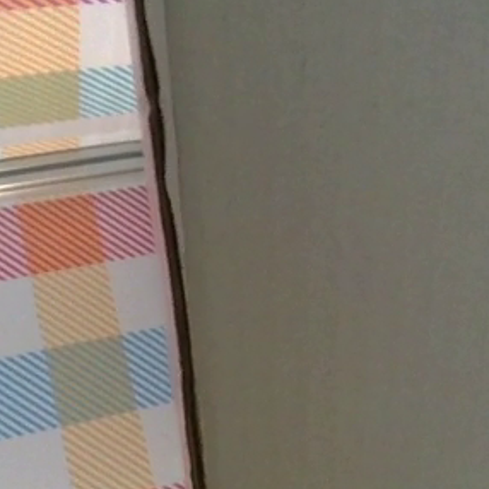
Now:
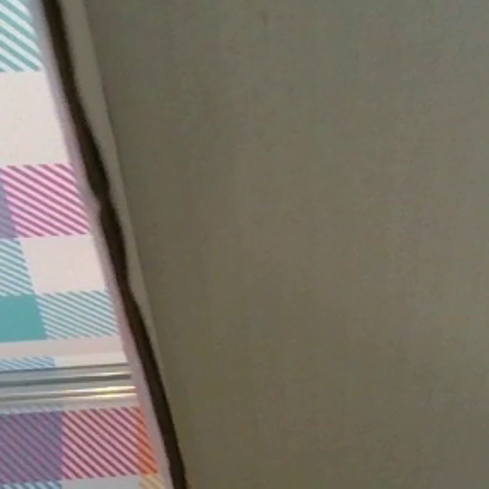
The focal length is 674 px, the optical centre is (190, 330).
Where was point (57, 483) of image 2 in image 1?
out of view
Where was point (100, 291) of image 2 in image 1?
out of view
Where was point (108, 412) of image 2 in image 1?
out of view
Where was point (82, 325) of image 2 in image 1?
out of view
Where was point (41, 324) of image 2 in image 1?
out of view
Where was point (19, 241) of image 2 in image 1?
out of view
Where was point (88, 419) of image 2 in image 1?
out of view
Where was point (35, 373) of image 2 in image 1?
out of view
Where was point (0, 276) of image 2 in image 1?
out of view
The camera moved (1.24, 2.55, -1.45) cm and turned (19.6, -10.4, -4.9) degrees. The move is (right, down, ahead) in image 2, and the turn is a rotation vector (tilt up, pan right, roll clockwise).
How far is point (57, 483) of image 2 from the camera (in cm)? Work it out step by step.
Match in image 1: out of view, so can't triangulate
Depth ~ 76.7 cm
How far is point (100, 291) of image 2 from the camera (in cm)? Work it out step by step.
Match in image 1: out of view, so can't triangulate
Depth ~ 69.0 cm
